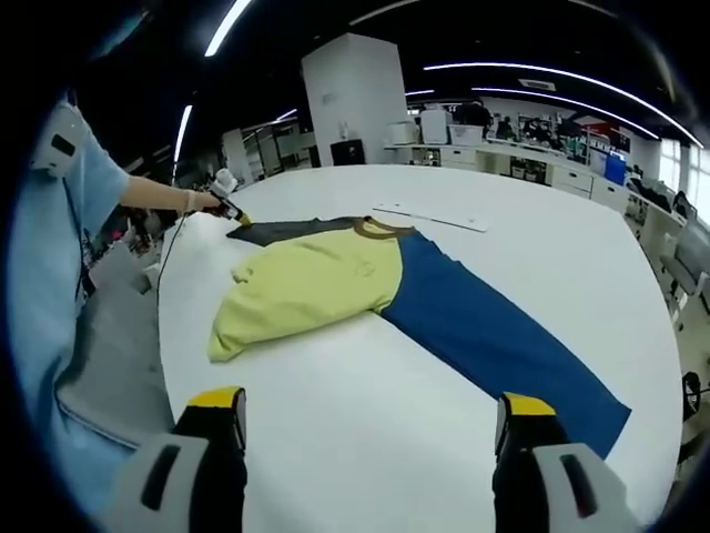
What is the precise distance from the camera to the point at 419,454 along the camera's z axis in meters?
0.143

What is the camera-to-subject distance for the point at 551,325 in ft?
0.688

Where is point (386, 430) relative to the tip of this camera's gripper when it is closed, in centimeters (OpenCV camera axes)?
(0.4, 6.4, 3.7)

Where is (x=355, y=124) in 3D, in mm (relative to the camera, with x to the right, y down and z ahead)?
(-149, -1989, 2440)

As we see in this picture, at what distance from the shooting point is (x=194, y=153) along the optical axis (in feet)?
12.347

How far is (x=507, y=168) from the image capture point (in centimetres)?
347.4

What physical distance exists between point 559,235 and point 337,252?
46.0 cm

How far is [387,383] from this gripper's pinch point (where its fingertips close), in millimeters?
83

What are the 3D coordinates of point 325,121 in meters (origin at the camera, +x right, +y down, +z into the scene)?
(-0.579, -2.249, 2.641)

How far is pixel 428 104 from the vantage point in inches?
76.16

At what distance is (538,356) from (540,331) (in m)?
0.037

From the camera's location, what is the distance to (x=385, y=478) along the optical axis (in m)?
0.131

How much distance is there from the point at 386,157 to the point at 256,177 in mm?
3971

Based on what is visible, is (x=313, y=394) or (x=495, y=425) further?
(x=313, y=394)

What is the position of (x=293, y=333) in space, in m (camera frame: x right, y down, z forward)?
(-0.090, 0.060, 0.270)

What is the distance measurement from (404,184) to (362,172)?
1.332ft

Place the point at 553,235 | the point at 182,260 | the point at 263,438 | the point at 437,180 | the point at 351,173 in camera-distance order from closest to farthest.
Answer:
1. the point at 263,438
2. the point at 553,235
3. the point at 182,260
4. the point at 437,180
5. the point at 351,173

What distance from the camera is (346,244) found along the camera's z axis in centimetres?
42.4

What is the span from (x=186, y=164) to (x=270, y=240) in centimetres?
581.1

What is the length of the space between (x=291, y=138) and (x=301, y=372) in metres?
6.294

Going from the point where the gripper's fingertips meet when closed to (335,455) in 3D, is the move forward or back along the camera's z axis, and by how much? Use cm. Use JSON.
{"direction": "forward", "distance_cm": 2.3}

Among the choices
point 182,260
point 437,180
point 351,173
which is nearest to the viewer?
point 182,260

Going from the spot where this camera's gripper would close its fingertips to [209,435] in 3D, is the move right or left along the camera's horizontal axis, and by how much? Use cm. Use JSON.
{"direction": "left", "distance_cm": 6.8}

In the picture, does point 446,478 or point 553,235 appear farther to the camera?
point 553,235

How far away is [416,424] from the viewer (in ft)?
0.541

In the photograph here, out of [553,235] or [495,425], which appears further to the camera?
[553,235]

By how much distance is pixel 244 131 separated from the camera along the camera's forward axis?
14.206 ft
